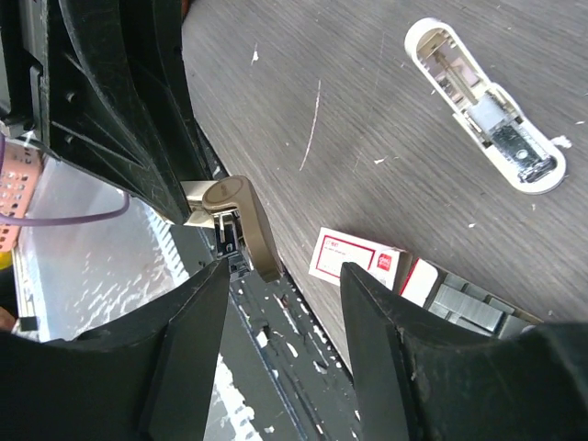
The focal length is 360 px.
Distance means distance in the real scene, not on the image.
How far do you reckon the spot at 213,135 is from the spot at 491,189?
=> 28.1 cm
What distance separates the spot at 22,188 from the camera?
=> 72.6 cm
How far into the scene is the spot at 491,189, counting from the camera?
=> 21.4 cm
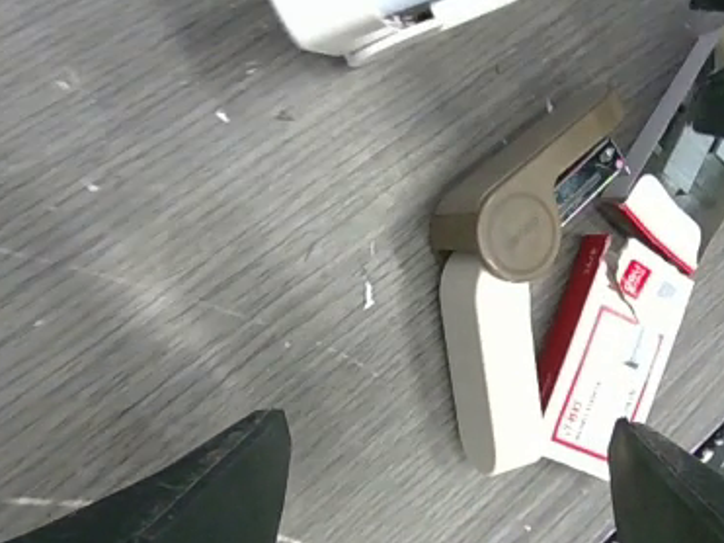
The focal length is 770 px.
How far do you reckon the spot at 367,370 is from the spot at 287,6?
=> 10.4 cm
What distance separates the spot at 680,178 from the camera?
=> 22.9 cm
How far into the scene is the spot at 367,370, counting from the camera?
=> 20.9 cm
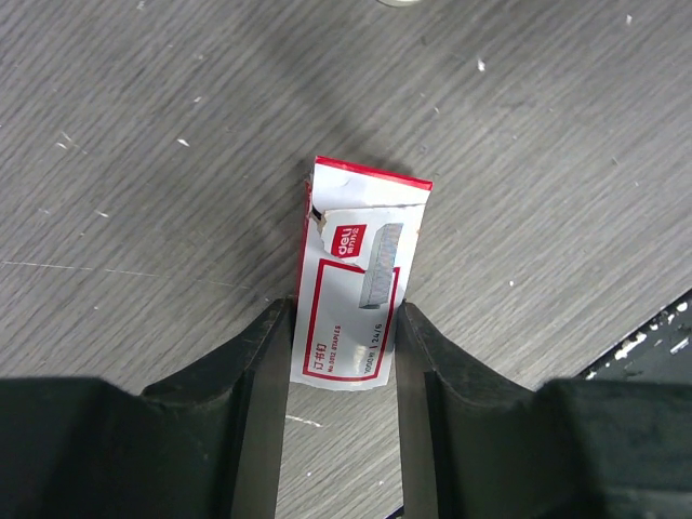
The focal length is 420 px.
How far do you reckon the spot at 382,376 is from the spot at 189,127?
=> 10.1 cm
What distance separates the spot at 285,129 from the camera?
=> 13.1 cm
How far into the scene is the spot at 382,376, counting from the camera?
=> 14.6 cm
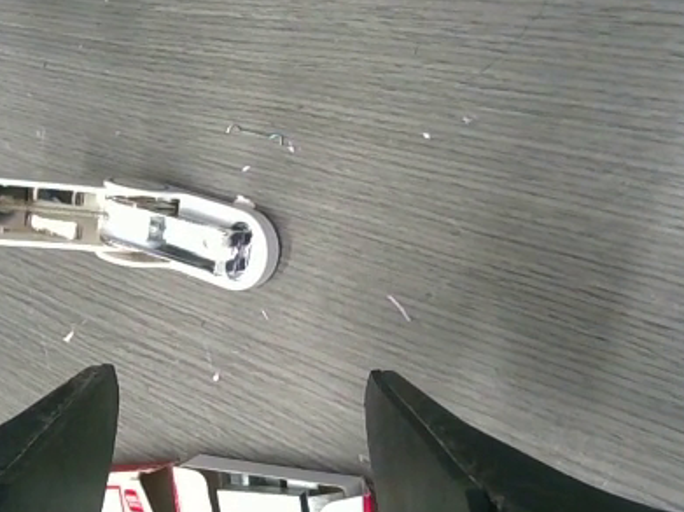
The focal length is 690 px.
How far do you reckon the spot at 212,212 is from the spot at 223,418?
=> 7.6 cm
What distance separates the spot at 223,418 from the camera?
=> 24.5 cm
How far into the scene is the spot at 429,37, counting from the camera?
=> 20.0 cm
